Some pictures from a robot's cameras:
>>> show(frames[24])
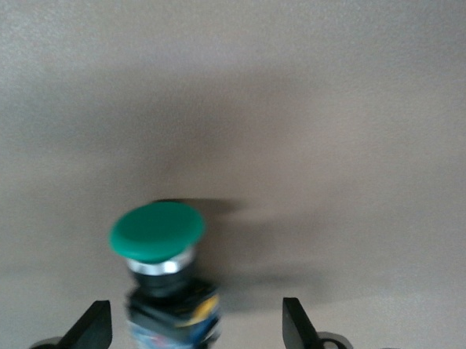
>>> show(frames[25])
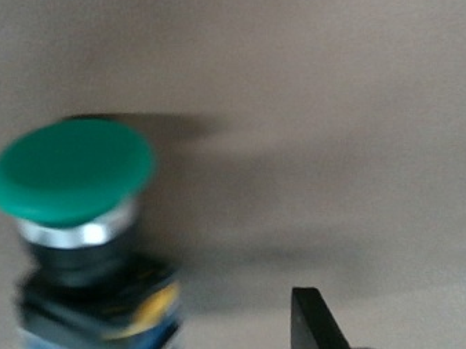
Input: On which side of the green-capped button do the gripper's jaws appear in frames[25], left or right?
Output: right
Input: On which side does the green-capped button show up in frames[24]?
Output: left
